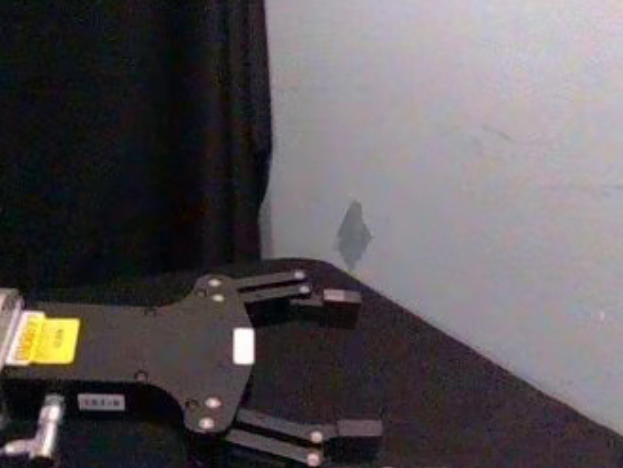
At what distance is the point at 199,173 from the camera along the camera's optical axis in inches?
36.88

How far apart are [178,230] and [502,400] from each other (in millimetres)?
549

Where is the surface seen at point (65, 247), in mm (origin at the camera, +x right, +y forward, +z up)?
(-292, 906, -16)

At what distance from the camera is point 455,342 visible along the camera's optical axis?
0.633 m

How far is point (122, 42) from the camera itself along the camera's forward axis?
0.881m

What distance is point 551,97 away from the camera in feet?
1.690

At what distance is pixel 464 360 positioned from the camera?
596 mm

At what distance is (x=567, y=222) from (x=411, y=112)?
0.203 metres

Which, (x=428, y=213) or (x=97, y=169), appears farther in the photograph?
(x=97, y=169)

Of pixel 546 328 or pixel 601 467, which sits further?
pixel 546 328

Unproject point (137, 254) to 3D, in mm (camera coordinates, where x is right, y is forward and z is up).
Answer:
(-217, 950, -27)

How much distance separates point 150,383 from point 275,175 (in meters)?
0.672

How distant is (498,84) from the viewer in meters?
0.562

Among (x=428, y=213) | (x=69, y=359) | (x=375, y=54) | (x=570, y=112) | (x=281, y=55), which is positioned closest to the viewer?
(x=69, y=359)

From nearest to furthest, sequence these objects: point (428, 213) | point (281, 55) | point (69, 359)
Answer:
point (69, 359)
point (428, 213)
point (281, 55)

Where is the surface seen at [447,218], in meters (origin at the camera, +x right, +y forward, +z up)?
(0.118, 0.639, 0.013)

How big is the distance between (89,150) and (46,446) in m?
0.663

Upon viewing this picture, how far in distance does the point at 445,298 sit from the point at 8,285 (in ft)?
1.724

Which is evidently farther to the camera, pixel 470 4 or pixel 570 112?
pixel 470 4

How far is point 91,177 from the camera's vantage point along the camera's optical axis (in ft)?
2.956

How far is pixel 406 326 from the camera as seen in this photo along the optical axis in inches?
26.26

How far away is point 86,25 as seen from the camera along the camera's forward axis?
85.9cm

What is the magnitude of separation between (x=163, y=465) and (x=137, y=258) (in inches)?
20.37
